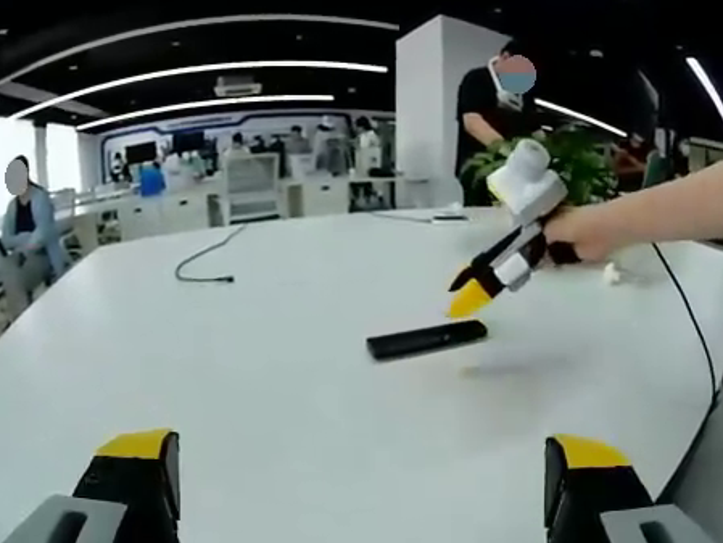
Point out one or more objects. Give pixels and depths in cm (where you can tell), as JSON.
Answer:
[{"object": "white table", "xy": [284, 385], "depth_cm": 31.9}, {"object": "potted plant", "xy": [574, 163], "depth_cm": 64.0}, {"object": "black remote control", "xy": [429, 339], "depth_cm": 38.0}, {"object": "black cable", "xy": [211, 279]}]

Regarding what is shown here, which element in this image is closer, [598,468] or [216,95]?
[598,468]

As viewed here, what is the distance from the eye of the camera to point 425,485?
20.5 cm

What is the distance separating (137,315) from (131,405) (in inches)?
9.05

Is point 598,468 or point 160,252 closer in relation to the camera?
point 598,468

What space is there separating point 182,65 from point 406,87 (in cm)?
306.8

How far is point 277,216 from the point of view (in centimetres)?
260.3

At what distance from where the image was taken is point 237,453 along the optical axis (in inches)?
9.07

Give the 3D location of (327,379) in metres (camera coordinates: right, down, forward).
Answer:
(-0.034, 0.108, 0.330)

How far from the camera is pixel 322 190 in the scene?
8.965 ft

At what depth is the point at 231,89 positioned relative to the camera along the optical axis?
449.5cm

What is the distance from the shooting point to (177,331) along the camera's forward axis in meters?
0.41

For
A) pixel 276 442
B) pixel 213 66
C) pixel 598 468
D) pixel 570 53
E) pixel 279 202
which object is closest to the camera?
pixel 598 468

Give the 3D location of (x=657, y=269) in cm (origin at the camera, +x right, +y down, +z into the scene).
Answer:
(74.4, -0.4, 61.6)

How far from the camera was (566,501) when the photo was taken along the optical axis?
6.2cm

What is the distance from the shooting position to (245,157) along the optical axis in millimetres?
2344

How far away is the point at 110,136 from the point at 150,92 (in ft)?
3.24

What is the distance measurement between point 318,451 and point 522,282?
0.25 metres
